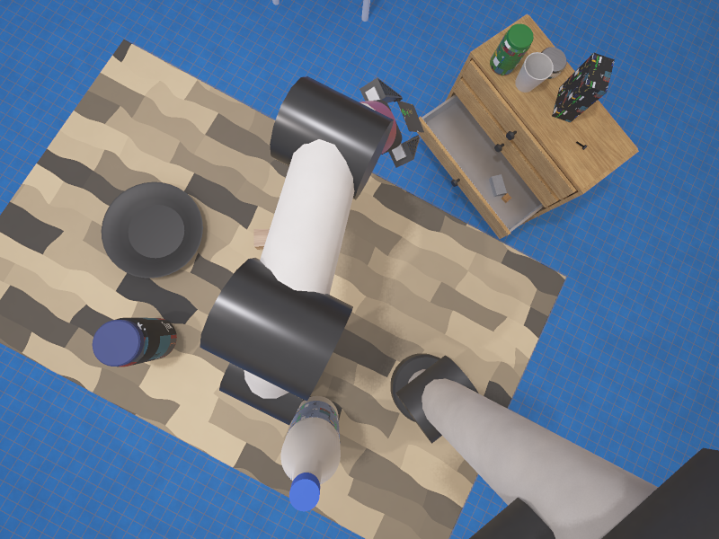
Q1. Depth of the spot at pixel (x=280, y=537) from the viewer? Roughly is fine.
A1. It's about 1396 millimeters away.

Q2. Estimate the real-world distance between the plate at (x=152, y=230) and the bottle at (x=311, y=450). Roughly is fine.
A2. Somewhere around 487 millimeters.

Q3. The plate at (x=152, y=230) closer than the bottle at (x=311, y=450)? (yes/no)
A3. No.

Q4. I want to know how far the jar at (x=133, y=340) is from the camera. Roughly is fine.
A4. Close to 554 millimeters.

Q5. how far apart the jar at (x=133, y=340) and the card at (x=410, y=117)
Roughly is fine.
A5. roughly 564 millimeters

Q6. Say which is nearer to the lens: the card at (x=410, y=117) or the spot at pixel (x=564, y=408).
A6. I'd say the card at (x=410, y=117).

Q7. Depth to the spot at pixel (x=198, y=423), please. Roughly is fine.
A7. I'd estimate 670 millimeters.

